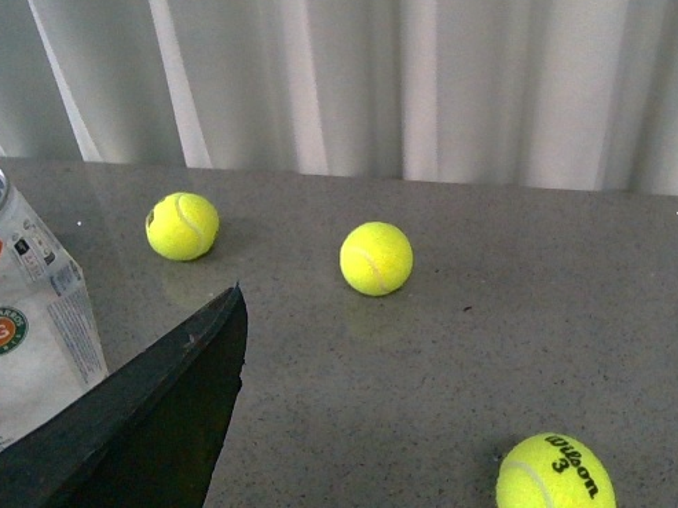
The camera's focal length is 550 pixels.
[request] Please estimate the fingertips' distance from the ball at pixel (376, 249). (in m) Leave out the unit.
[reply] 0.401
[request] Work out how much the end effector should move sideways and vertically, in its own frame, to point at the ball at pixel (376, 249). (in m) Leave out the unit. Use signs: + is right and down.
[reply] (-0.050, 0.230)
